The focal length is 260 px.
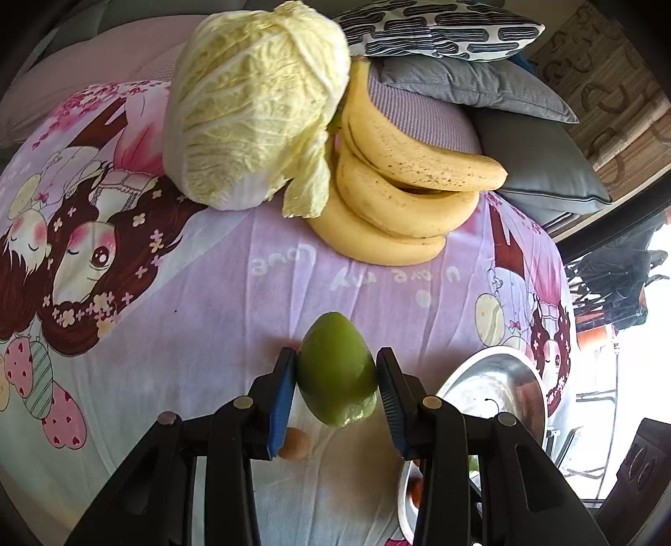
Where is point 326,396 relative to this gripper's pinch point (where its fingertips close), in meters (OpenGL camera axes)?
(-0.003, -0.009, 0.031)

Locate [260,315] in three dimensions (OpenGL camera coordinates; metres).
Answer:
(-0.055, -0.019, -0.183)

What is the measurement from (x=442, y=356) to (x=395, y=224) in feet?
0.42

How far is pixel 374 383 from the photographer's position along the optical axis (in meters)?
0.11

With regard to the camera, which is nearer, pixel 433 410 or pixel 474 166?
pixel 433 410

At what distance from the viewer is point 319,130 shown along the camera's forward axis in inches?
4.62

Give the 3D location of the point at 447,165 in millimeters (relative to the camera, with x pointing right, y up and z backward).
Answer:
(87, 95, -168)

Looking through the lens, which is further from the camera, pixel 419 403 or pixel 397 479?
pixel 397 479

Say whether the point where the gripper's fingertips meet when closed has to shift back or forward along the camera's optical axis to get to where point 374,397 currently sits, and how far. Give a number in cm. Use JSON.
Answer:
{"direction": "back", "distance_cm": 2.3}

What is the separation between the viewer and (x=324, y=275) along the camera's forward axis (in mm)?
210

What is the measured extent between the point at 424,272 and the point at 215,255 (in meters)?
0.20

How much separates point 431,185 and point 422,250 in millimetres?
69

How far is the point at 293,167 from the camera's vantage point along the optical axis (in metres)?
0.13

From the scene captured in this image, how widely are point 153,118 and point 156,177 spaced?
10.9 cm

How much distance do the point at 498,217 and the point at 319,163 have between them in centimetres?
33.7

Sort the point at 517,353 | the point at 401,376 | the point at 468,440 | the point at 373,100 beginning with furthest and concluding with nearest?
the point at 373,100 → the point at 517,353 → the point at 401,376 → the point at 468,440

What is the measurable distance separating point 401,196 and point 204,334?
0.18m

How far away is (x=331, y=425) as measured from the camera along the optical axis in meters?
0.10

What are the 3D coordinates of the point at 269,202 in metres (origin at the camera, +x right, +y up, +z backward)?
(-0.057, 0.076, -0.212)

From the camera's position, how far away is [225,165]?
12.2 cm

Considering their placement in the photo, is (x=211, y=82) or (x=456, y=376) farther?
(x=456, y=376)

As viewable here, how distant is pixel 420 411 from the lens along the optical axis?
73mm

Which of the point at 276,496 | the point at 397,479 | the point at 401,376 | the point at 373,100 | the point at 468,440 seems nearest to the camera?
the point at 468,440

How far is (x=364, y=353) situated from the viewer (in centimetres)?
10.8

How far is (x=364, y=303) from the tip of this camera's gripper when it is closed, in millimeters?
90

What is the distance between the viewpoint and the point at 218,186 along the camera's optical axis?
0.15 meters

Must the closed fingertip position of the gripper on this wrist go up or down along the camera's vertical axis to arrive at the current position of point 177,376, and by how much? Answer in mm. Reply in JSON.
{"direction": "down", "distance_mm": 28}
